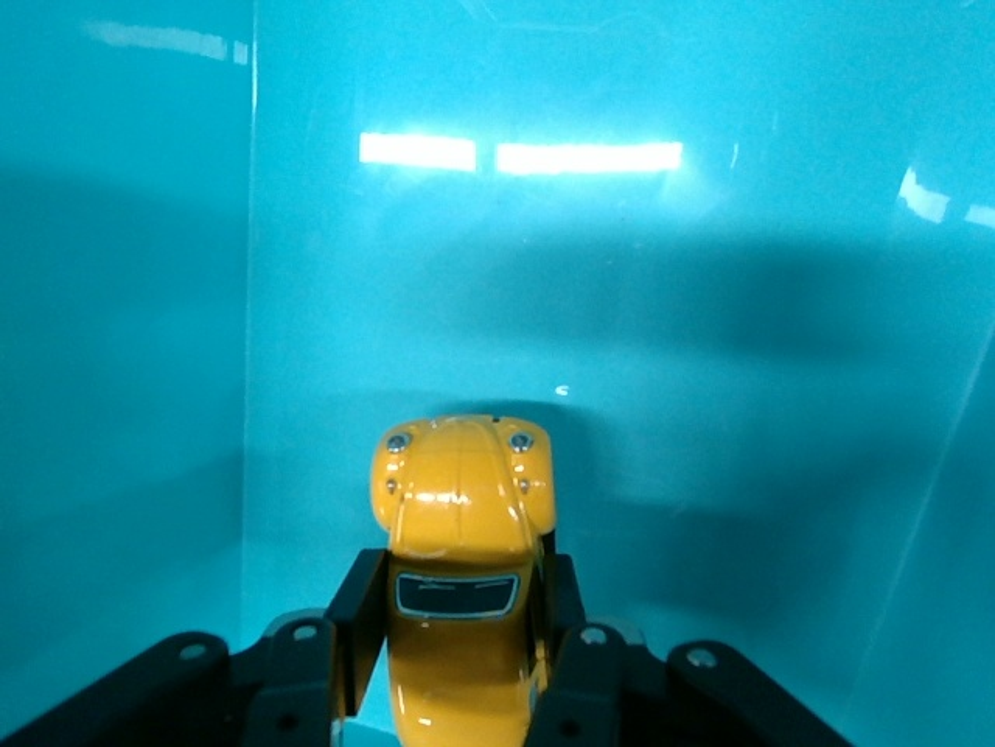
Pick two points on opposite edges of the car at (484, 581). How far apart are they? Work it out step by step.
True size ≈ 3.7 cm
Edge pixels: (389, 581), (541, 581)
Size in pixels = 541 - 389 = 152 px
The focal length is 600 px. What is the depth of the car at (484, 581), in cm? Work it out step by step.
Depth = focal length * true size / size in pixels = 600 * 3.7 / 152 = 14.6 cm
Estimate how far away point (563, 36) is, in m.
0.171
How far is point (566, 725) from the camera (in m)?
0.086
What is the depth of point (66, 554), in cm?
15.6
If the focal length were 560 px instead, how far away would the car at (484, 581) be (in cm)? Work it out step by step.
Depth = focal length * true size / size in pixels = 560 * 3.7 / 152 = 13.6 cm
